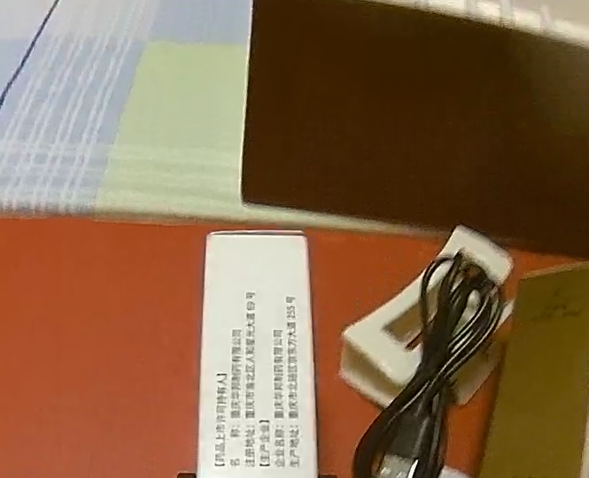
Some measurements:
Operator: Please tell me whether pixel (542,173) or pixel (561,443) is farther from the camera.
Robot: pixel (542,173)
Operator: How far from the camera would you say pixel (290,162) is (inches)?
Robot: 11.5
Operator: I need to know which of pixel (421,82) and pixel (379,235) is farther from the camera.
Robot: pixel (379,235)
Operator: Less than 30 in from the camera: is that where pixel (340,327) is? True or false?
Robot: True
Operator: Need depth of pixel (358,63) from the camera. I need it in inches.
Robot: 9.7
